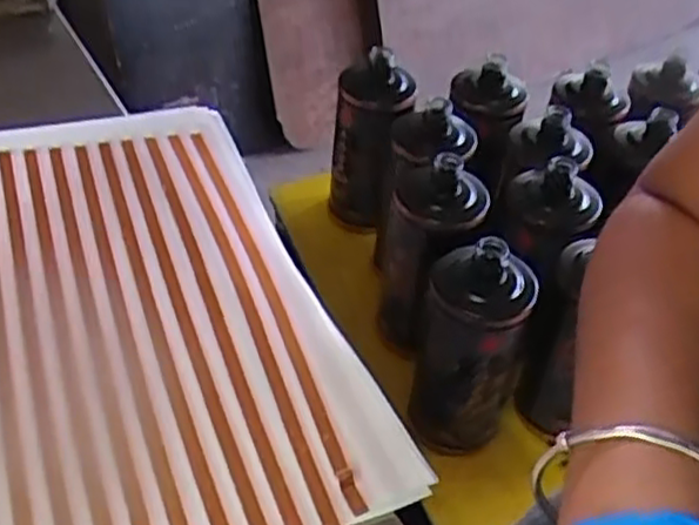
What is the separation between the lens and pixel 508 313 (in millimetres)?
602

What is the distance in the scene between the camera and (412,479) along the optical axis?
1.019ft

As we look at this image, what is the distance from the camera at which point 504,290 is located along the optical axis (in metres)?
0.61

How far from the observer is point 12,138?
1.461ft

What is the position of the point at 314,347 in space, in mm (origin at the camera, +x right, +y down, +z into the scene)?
(-15, 37, 358)

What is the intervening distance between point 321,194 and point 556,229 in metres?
0.35

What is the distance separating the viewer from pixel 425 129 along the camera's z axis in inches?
30.74

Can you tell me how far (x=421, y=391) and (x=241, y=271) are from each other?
11.12 inches

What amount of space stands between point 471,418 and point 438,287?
0.405 feet

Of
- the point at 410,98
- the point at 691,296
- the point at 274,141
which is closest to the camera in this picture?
the point at 691,296

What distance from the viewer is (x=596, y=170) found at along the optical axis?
783 millimetres

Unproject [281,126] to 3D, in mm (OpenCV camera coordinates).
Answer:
(-133, -266, 1606)

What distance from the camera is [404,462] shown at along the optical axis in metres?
0.32

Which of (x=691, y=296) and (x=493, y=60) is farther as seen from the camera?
(x=493, y=60)

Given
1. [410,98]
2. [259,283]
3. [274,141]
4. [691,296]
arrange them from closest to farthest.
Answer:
[691,296], [259,283], [410,98], [274,141]

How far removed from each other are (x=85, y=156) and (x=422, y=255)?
0.31m

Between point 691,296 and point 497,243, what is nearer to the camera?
point 691,296

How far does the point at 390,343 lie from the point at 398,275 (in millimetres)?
69

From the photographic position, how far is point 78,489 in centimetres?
30.8

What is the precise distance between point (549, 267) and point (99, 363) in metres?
0.43

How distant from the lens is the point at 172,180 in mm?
433

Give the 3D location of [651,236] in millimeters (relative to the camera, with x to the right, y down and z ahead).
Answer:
(120, -10, 323)

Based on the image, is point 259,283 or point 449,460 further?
point 449,460
